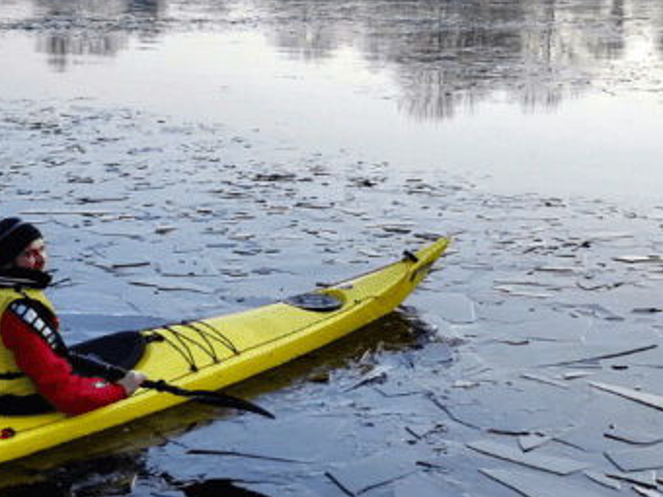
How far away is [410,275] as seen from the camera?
25.7 feet

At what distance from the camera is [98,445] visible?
605 centimetres

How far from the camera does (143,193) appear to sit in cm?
1077

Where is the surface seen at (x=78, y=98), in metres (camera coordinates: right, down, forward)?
(-2.92, -1.74, 16.28)

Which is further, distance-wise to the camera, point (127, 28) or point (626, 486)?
point (127, 28)

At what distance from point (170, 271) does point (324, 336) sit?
5.46 ft

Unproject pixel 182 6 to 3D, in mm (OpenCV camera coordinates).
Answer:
(-3449, -5572, 32612)

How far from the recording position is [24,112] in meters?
15.1

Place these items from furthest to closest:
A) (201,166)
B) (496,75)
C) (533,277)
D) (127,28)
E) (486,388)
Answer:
(127,28), (496,75), (201,166), (533,277), (486,388)

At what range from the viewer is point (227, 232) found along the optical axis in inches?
374

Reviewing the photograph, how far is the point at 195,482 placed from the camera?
5685 mm

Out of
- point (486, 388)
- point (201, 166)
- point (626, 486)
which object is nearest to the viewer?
point (626, 486)

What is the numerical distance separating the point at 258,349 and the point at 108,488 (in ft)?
4.43

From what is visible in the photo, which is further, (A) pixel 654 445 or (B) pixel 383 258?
(B) pixel 383 258

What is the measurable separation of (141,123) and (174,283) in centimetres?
631

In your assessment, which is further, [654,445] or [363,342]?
[363,342]

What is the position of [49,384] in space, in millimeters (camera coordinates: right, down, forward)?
(-1151, 557, 5708)

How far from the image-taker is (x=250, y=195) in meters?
10.7

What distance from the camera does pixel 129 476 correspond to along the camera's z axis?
576 centimetres

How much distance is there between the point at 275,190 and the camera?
35.8 feet

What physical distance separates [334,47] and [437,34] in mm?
2484

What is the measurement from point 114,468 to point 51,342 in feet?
1.96

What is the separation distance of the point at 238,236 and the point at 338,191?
64.0 inches
